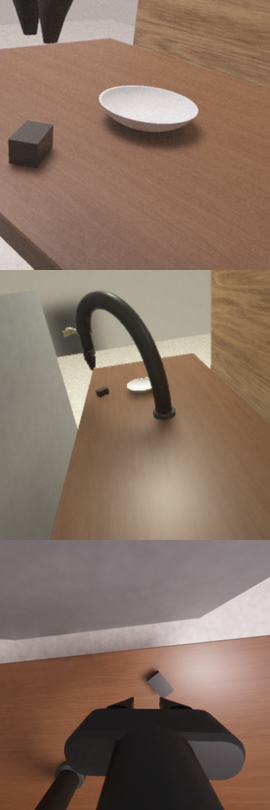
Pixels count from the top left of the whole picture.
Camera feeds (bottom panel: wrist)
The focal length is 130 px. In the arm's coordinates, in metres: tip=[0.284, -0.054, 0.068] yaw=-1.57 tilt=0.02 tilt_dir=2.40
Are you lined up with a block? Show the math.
Block: at (160, 685)
Spot straight below the gripper: (145, 678)
Offset right in the image ≈ 0.033 m
Offset up in the image ≈ -0.009 m
Image right, in the arm's axes = (cos(yaw), sin(yaw)) = (cos(-1.57), sin(-1.57)) = (0.001, -1.000)
Image up, in the arm's axes = (-sin(yaw), cos(yaw)) = (1.000, 0.001)
Move = offset right × image right + offset up × image up = 0.033 × (0.001, -1.000) + (-0.009) × (1.000, 0.001) = (-0.009, -0.033) m
Goal = tip + move = (0.284, -0.054) + (-0.009, -0.033) = (0.275, -0.087) m
Length of the move = √((-0.009)² + (-0.033)²) = 0.034 m
Lined up (within 0.02 m)? 0.034 ≥ 0.02, so no
